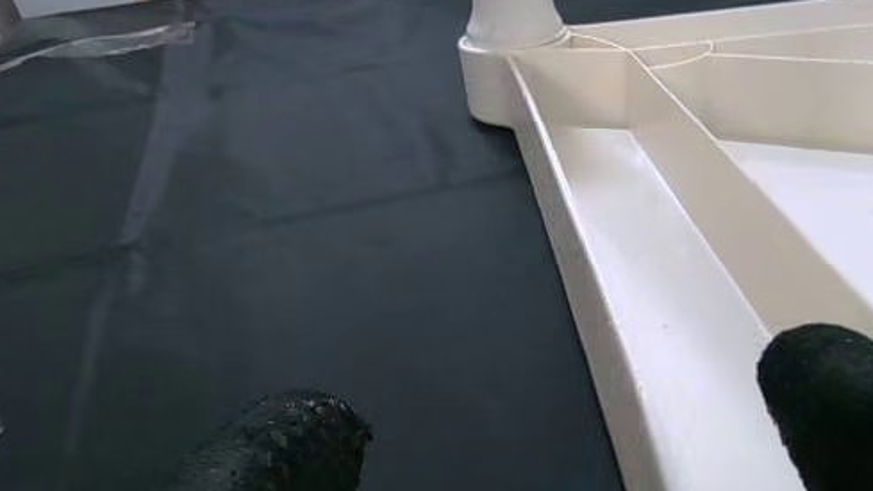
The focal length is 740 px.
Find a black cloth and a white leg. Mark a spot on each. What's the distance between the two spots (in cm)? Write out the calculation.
Black cloth: at (249, 211), depth ~ 33.6 cm
White leg: at (515, 11), depth ~ 35.8 cm
Offset in the image plane ~ 15.8 cm
Depth offset = 35.8 - 33.6 = 2.2 cm
Total distance = sqrt(offset in the image plane**2 + depth offset**2) = sqrt(15.8**2 + 2.2**2) = 16.0 cm
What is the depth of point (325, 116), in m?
0.427
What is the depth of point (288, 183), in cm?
35.6
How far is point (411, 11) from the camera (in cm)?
61.9
